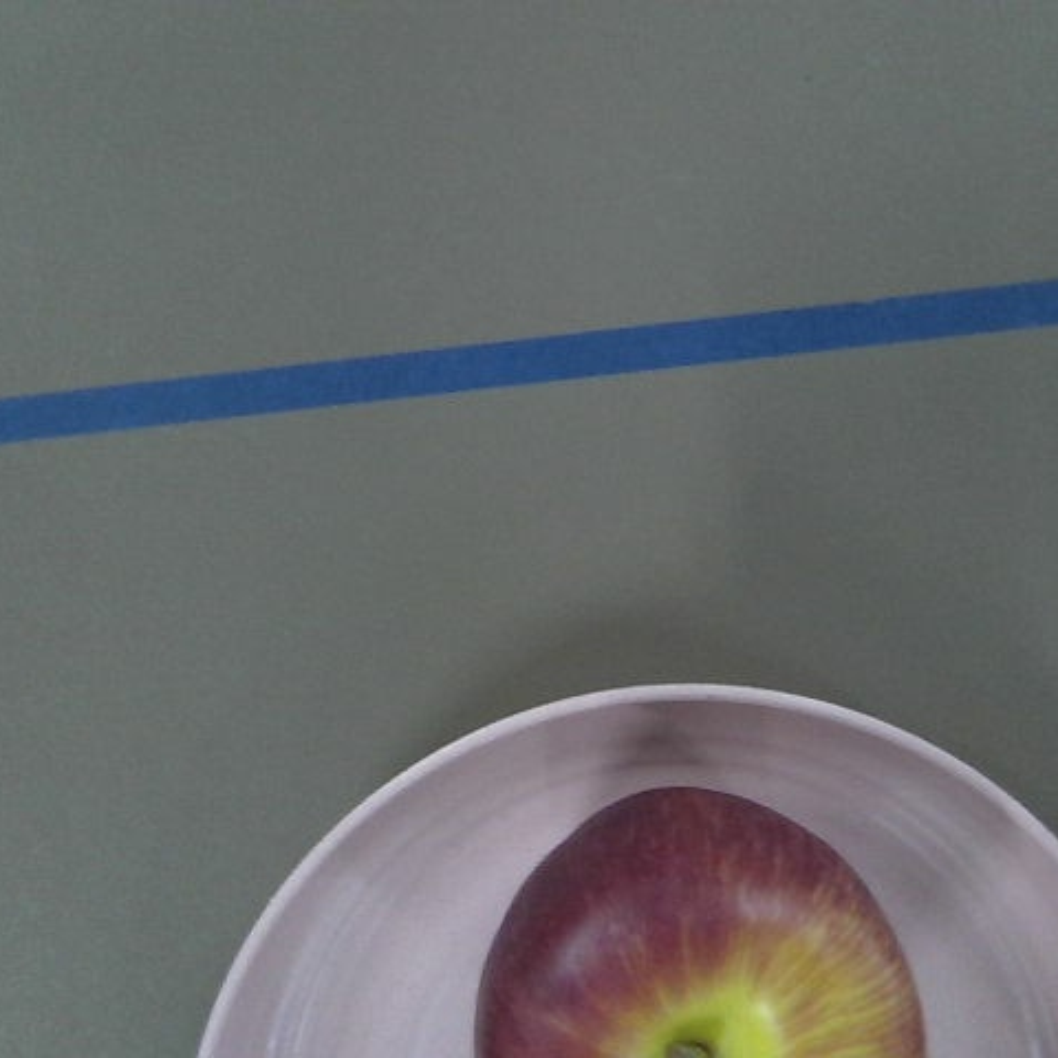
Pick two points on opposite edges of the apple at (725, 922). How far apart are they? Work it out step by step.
True size ≈ 5.7 cm
Edge pixels: (503, 922), (887, 922)
Size in pixels = 887 - 503 = 384 px
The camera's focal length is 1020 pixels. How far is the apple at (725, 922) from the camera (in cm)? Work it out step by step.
Distance = focal length × true size / size in pixels = 1020 × 5.7 / 384 = 15.1 cm
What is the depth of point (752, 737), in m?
0.19
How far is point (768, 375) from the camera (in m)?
0.20
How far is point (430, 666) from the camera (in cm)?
20.7
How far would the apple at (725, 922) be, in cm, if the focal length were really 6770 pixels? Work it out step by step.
Distance = focal length × true size / size in pixels = 6770 × 5.7 / 384 = 100.5 cm
